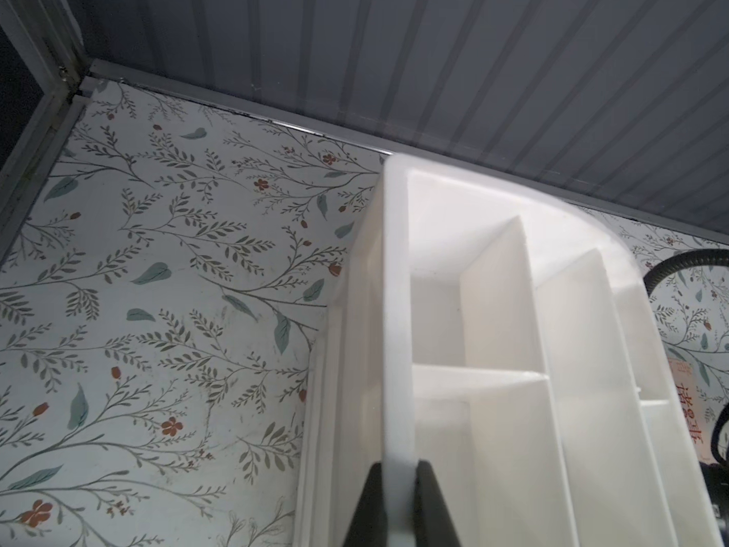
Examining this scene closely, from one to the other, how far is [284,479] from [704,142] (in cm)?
70.9

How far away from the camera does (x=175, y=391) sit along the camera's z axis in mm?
317

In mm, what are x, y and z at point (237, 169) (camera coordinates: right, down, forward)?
(-145, -113, 421)

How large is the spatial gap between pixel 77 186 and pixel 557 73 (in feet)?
1.797

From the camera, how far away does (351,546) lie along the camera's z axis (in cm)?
6.6

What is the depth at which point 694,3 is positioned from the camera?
339 millimetres

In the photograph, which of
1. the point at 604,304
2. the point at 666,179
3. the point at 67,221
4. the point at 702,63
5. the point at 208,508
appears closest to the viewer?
the point at 604,304

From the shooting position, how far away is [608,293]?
163 mm

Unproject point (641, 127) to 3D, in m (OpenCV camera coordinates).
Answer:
(0.405, -0.200, 0.470)

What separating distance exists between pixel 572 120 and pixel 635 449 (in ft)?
1.538

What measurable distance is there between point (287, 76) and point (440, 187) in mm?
391

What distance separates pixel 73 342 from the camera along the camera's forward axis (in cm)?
31.6

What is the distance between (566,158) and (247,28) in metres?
0.480

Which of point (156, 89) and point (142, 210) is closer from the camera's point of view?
point (142, 210)

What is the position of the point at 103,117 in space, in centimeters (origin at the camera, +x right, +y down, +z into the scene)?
(-27.9, -15.8, 40.8)

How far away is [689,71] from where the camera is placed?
1.298 feet

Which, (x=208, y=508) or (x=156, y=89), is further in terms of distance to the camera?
(x=156, y=89)

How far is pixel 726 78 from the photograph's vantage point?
398mm

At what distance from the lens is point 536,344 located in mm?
143

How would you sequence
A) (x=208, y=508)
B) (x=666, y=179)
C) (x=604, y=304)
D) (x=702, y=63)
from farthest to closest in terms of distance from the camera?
(x=666, y=179), (x=702, y=63), (x=208, y=508), (x=604, y=304)

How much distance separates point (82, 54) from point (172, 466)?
1.496 ft

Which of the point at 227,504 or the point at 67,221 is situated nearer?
the point at 227,504

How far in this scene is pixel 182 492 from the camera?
0.950ft
